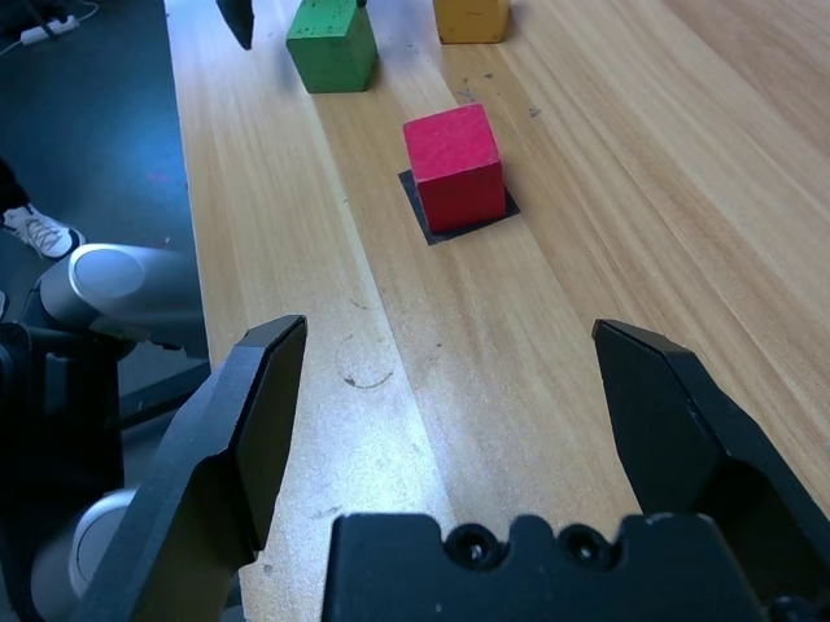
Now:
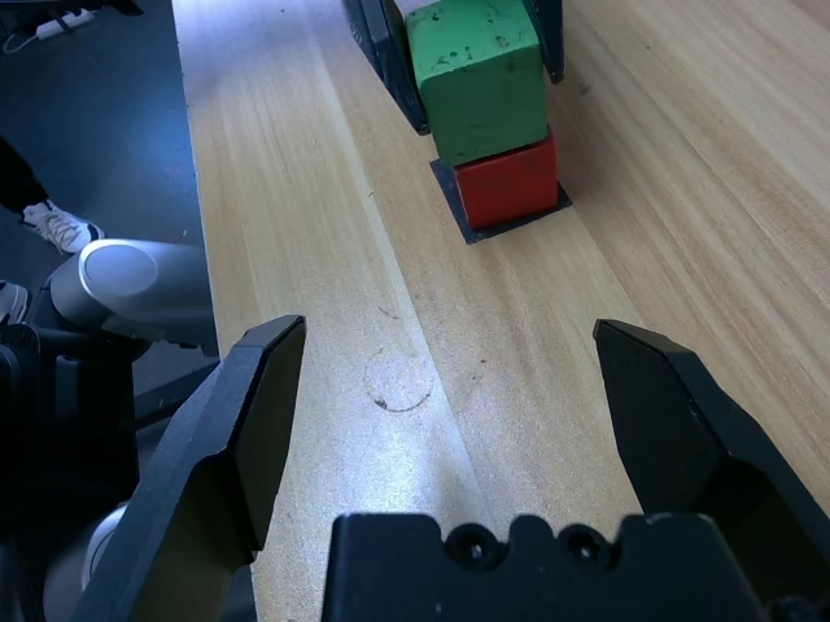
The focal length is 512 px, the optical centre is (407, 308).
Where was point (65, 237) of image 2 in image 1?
[45, 241]
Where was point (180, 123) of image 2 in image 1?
[165, 132]
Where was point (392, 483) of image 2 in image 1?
[358, 449]
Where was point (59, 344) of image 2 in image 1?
[48, 342]
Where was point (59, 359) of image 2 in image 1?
[49, 356]
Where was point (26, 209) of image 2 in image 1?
[7, 212]
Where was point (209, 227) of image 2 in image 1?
[199, 228]
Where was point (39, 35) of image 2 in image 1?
[23, 41]
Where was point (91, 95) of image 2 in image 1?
[74, 101]
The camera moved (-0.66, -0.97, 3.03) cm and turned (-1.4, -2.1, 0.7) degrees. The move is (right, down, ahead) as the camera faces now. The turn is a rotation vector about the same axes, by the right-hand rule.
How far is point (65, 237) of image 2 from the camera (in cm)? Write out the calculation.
Match in image 1: (45, 241)
Lens distortion: small
Without the rotation = (45, 241) rotated by (1.4, 2.1, -0.7) degrees = (70, 234)
Disparity in x = 70 − 65 = 5 px, too small to triangulate
Depth ≈ 137.1 cm
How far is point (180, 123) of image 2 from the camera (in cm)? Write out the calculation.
Match in image 1: (165, 132)
Lens distortion: small
Without the rotation = (165, 132) rotated by (1.4, 2.1, -0.7) degrees = (183, 124)
Disparity in x = 183 − 180 = 3 px, too small to triangulate
Depth ≈ 156.1 cm
